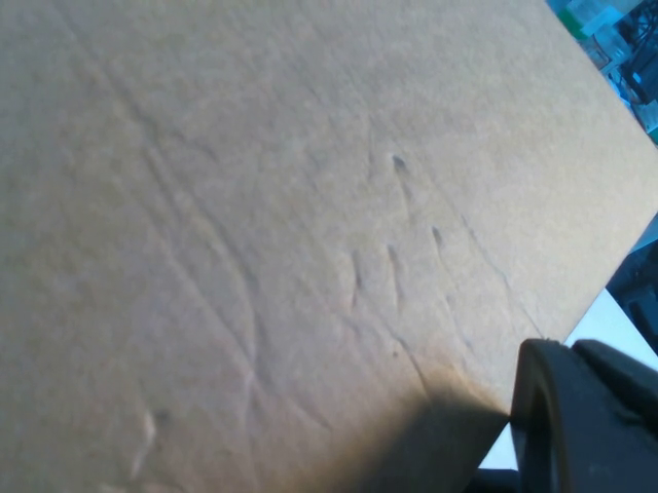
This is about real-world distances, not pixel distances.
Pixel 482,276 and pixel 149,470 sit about 10 centimeters from each other.
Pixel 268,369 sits 12 centimeters from the camera.
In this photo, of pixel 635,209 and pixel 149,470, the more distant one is pixel 635,209.
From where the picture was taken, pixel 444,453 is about 13 centimeters away.
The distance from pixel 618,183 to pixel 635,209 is 1 centimeter.
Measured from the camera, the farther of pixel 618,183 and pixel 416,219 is pixel 618,183.
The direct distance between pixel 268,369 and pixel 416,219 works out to 6 centimeters.
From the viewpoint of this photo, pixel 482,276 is 17 centimeters away.
